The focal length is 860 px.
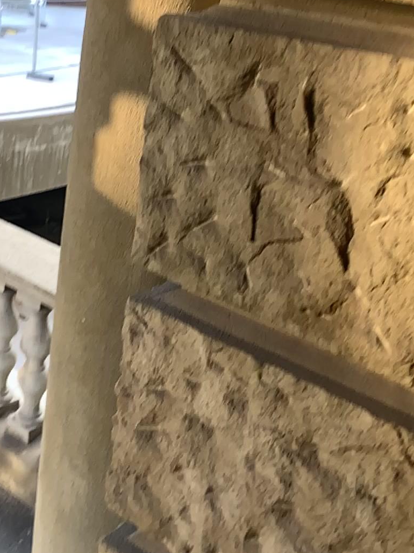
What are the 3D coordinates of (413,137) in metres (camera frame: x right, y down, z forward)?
(0.27, -0.19, 1.15)

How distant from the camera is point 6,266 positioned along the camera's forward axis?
3.51 metres

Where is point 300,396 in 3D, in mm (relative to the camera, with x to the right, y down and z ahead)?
(143, 181, 1373)

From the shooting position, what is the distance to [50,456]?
2386mm

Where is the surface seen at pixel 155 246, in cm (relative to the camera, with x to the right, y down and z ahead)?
(-9, -5, 148)

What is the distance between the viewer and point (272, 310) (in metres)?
1.38

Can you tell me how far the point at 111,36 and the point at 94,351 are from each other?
2.61 feet

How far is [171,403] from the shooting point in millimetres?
1544

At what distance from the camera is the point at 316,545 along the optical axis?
1.42m

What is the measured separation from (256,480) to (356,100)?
0.65m

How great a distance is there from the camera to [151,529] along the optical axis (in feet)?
5.46

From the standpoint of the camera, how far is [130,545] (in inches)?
69.3

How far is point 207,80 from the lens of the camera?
133cm

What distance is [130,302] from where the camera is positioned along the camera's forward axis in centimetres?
158

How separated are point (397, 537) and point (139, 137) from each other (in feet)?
3.05

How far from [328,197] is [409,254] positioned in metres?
0.14
